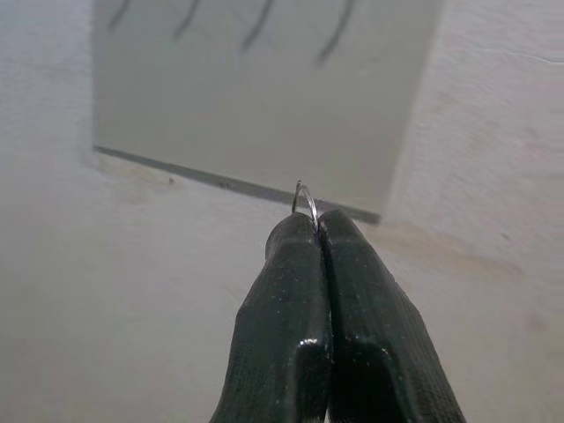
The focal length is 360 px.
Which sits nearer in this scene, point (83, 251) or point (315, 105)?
point (315, 105)

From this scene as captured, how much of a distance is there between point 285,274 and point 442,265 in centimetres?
26.3

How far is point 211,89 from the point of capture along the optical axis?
0.290 metres

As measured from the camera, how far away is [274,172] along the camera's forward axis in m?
0.299

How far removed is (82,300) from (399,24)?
1.364 feet

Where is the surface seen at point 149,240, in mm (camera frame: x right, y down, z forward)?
(-132, 33, 353)

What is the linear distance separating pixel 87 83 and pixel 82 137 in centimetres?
5.1

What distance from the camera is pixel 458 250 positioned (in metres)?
0.286

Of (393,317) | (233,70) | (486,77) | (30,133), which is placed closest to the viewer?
(393,317)

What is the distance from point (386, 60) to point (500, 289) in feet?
0.665

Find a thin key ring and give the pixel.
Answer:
(305, 199)

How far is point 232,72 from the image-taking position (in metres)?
0.282

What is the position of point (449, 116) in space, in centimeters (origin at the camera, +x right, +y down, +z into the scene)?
(12.2, -6.6, 26.0)

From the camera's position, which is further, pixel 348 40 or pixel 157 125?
pixel 157 125

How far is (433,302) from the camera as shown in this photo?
0.996 ft

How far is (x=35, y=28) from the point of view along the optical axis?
0.312 meters

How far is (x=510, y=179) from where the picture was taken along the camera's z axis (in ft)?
0.862

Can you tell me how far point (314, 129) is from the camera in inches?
11.06
